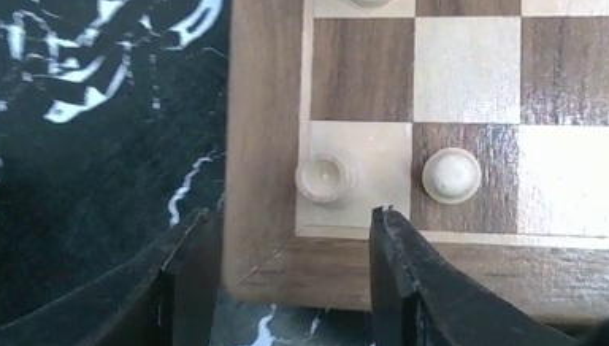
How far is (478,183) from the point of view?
187 mm

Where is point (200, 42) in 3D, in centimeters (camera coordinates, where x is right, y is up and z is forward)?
(-3.5, 4.5, 23.5)

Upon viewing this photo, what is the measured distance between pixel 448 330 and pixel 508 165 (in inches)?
4.73

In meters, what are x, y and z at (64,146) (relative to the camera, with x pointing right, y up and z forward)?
(-0.084, 0.009, 0.244)

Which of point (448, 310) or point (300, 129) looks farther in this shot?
point (300, 129)

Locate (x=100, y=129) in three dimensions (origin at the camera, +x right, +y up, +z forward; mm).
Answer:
(-71, 15, 242)

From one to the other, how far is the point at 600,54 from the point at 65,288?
0.189 m

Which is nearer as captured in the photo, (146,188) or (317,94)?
(317,94)

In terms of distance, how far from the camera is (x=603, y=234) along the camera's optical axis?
0.186m

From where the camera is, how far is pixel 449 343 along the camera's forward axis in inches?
2.95

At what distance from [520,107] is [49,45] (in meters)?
0.164

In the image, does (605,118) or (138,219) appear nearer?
(605,118)

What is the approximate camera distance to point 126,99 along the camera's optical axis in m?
0.240

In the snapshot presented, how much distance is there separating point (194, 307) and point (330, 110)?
0.301 ft

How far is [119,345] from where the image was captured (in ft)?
0.265

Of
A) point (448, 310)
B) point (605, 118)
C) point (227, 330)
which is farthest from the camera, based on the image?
point (227, 330)

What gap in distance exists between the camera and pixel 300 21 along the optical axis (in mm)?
204

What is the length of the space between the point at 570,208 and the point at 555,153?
0.052 feet

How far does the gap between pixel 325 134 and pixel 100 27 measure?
0.097 m

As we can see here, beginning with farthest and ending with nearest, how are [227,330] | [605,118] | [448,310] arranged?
[227,330]
[605,118]
[448,310]

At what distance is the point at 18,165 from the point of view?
9.75 inches

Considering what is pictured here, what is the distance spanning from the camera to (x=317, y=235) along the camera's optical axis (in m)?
0.201

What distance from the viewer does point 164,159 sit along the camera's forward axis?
0.237 meters
